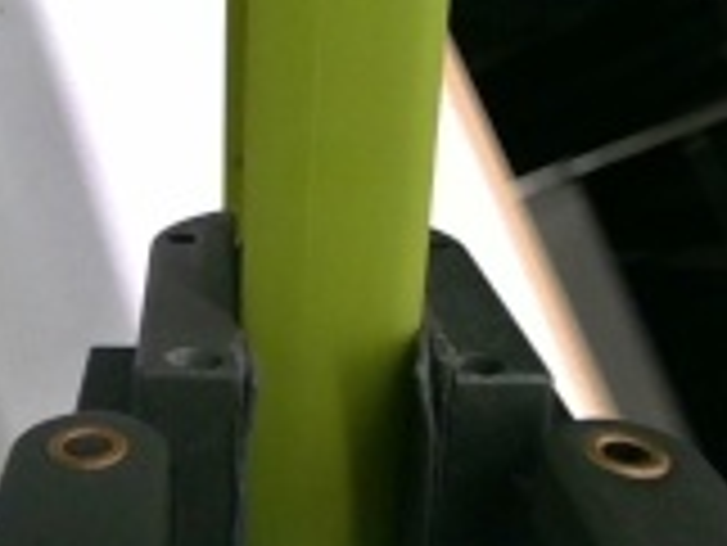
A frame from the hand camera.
How far away does pixel 363,106 sit from the point where this was shot? Use centimetres. No need to be exact. Don't use digits.
Eight centimetres

What is the distance between the camera and the green case at 340,20? Use centimetres. No need to be exact. Don't use digits.
Seven centimetres

Estimate the extra distance from the camera to pixel 336,534 compared with pixel 97,494. Use centimetres. No need to be exact. Don't use digits.
Two centimetres

Depth check: is pixel 720,92 in front of pixel 444,300 from the camera's point of view?
Nope

Estimate depth: pixel 404,223. Use centimetres. No need to be exact. Don't use digits.
Eight centimetres

From the camera, how far is pixel 354,182? Use centimetres. No need to be exact. Don't use digits.
Eight centimetres

